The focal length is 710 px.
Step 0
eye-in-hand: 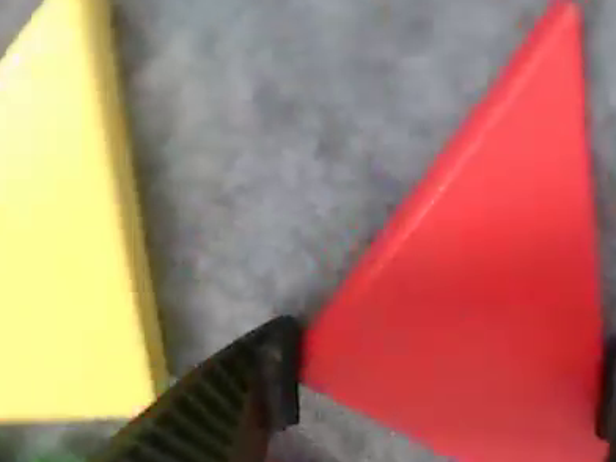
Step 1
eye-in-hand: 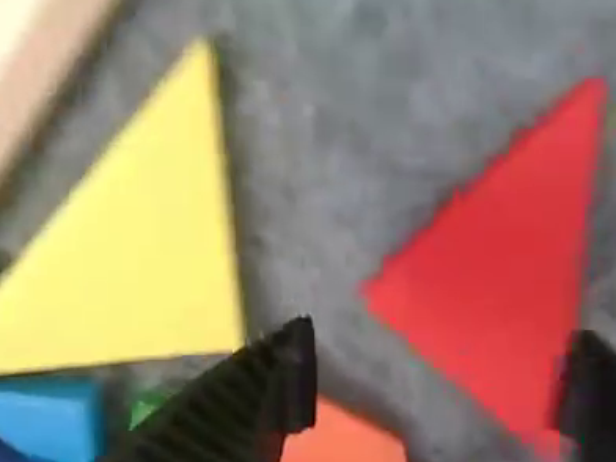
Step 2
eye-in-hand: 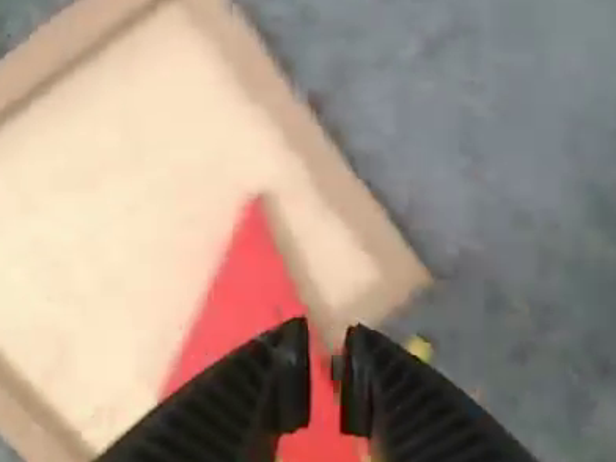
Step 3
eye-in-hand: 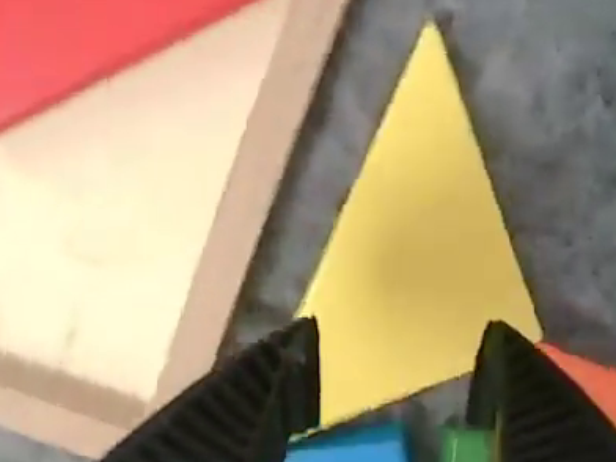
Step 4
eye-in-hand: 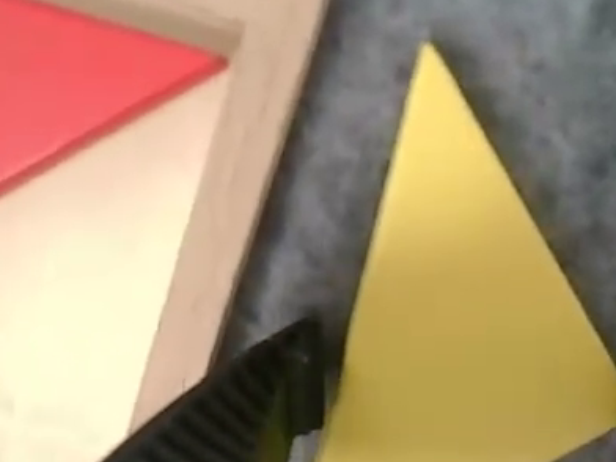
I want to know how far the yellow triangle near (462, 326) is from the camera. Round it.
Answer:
approx. 12 centimetres
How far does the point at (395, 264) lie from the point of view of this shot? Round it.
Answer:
approx. 11 centimetres
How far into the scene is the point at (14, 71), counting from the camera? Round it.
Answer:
approx. 11 centimetres
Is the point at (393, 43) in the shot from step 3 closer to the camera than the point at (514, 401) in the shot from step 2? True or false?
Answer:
true
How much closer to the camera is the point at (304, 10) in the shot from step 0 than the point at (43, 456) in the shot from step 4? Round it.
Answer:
3 centimetres
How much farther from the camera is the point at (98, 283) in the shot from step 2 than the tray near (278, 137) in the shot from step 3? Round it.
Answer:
7 centimetres
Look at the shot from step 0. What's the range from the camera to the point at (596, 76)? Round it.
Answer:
approx. 10 centimetres
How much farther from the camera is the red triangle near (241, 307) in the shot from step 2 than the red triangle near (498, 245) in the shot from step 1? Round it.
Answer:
5 centimetres
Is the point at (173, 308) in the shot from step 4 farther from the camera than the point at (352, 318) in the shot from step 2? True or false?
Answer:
false
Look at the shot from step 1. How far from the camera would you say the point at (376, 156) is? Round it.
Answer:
approx. 16 centimetres
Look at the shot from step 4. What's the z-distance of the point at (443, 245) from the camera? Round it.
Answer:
approx. 11 centimetres
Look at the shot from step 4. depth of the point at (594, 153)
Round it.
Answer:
approx. 11 centimetres
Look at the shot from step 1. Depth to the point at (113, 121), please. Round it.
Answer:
approx. 15 centimetres
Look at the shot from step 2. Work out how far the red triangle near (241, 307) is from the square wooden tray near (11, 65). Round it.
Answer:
approx. 9 centimetres
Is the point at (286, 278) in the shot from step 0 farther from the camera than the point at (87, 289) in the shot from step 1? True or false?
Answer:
false
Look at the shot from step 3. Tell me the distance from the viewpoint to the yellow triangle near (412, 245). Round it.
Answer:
approx. 15 centimetres
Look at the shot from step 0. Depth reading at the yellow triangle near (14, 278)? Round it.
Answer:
approx. 11 centimetres
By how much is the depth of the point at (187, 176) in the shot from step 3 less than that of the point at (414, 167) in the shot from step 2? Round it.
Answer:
7 centimetres
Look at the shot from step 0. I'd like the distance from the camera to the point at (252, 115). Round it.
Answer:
approx. 11 centimetres
